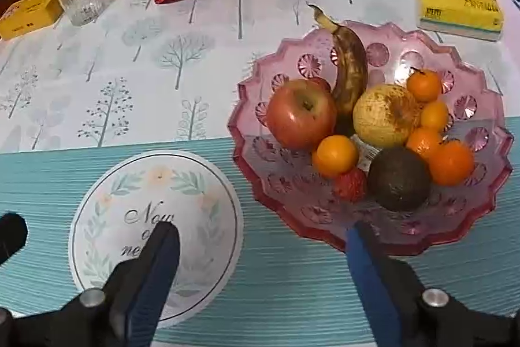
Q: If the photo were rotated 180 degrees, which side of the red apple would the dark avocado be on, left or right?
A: left
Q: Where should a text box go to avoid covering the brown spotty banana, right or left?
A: left
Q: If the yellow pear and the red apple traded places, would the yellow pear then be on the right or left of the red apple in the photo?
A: left
